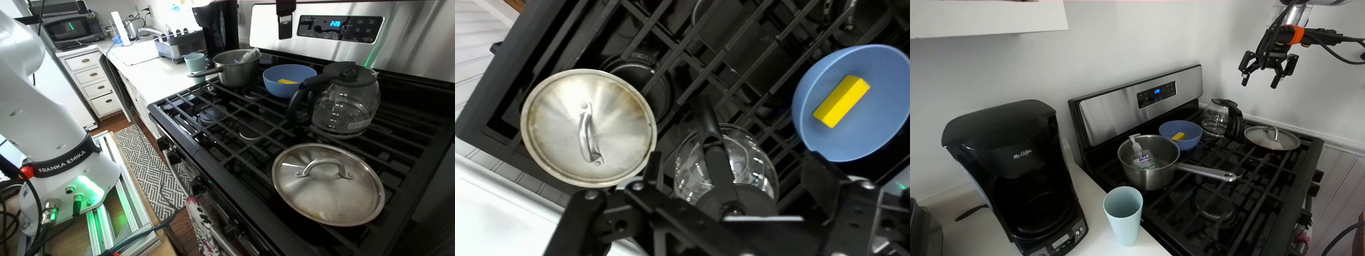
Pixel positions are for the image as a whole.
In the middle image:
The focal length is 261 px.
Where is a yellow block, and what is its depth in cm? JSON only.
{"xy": [841, 101], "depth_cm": 39.6}
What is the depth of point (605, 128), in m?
0.385
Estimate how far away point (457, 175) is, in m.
0.418
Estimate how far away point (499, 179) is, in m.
0.467
